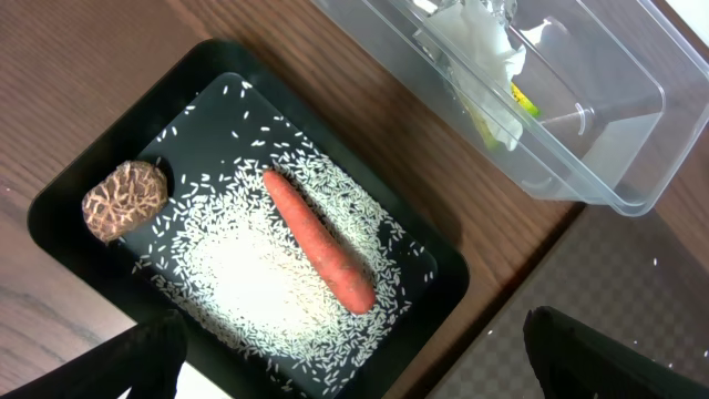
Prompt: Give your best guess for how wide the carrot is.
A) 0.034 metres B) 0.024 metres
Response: B)

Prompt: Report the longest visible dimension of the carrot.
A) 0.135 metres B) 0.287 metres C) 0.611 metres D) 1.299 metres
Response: A)

